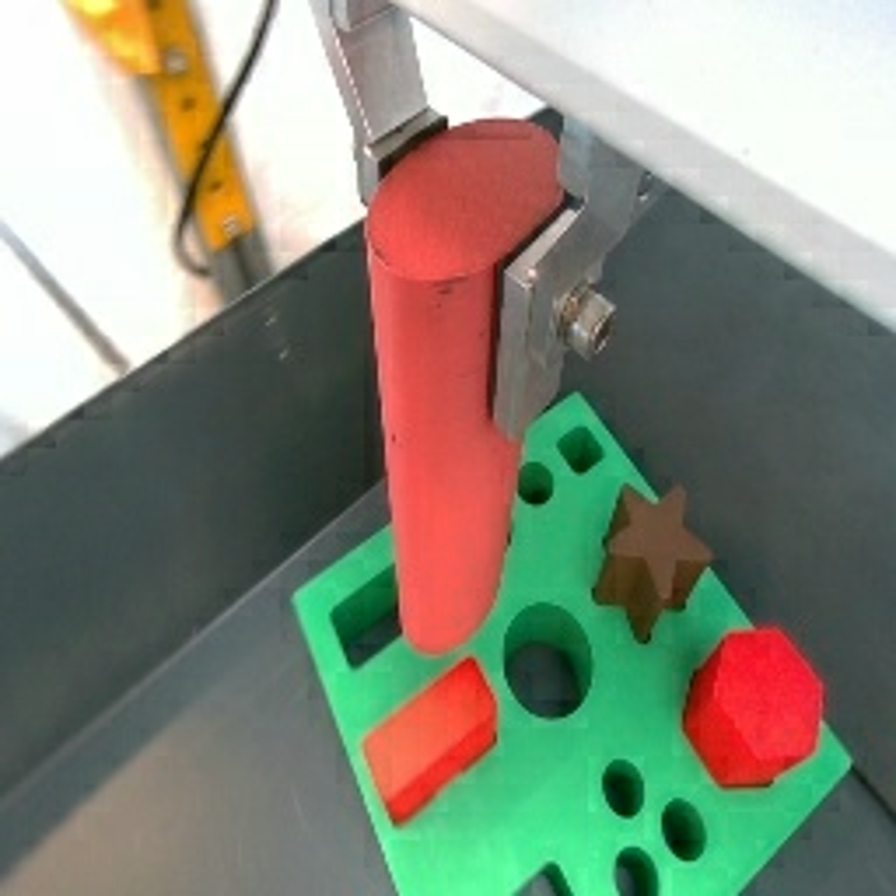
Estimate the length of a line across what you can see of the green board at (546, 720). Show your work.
Physical size ≈ 22.9 cm
Opposite edges: (381, 842), (725, 589)
Size in the image = √((725 - 381)² + (842 - 589)²) = 427 px
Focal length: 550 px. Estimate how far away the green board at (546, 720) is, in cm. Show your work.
Distance = focal length · physical size / size in the image = 550 · 22.9 / 427 = 29.5 cm
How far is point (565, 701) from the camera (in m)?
0.352
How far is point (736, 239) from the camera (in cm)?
36.2
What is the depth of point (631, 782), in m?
0.300
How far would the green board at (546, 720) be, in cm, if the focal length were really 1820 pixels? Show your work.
Distance = focal length · physical size / size in the image = 1820 · 22.9 / 427 = 97.6 cm
